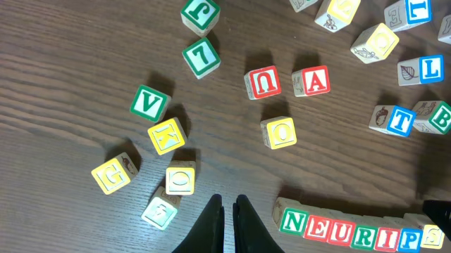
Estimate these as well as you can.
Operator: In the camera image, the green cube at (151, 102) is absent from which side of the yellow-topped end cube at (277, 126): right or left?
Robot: Right
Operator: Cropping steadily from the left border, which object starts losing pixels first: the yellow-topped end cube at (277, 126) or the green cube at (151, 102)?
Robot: The green cube
